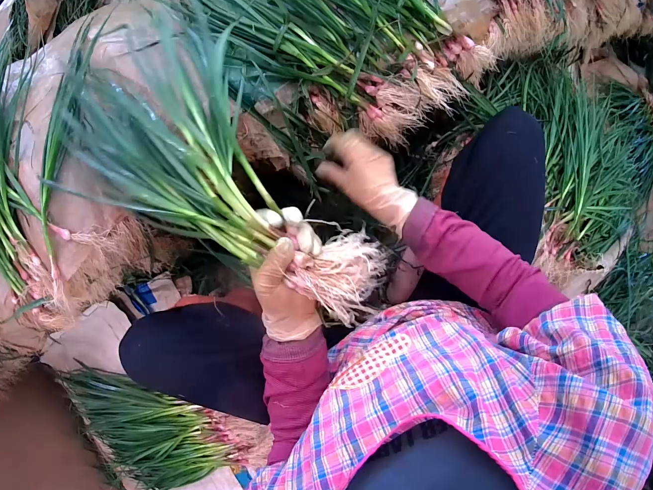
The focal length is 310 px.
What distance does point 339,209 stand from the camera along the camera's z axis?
0.664 m

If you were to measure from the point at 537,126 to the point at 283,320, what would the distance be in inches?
20.45

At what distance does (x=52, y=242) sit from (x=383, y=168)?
1.751 ft

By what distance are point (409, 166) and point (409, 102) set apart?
21.6 cm

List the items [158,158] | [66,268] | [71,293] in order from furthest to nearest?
[71,293] → [66,268] → [158,158]

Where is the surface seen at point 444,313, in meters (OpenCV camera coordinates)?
(0.164, 0.093, 0.391)

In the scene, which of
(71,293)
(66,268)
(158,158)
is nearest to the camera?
(158,158)

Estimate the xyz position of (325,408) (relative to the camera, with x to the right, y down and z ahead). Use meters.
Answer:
(0.004, 0.181, 0.304)

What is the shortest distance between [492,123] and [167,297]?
741 millimetres

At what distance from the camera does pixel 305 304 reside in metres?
0.354

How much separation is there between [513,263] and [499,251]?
27 millimetres

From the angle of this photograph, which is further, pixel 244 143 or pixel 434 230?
pixel 244 143

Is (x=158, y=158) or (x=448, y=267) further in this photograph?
(x=448, y=267)

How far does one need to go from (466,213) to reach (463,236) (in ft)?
0.321

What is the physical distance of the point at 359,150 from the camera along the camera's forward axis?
419mm

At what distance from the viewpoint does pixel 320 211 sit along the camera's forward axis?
66.4 centimetres

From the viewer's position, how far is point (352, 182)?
427 millimetres

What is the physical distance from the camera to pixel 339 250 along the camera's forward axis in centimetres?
33.6

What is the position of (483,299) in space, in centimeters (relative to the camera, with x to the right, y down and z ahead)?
(21.7, 7.5, 37.5)

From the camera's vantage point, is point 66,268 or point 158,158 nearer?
point 158,158

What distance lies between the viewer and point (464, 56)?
0.445 metres

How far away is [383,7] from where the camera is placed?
1.435 ft

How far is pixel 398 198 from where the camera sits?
409 millimetres
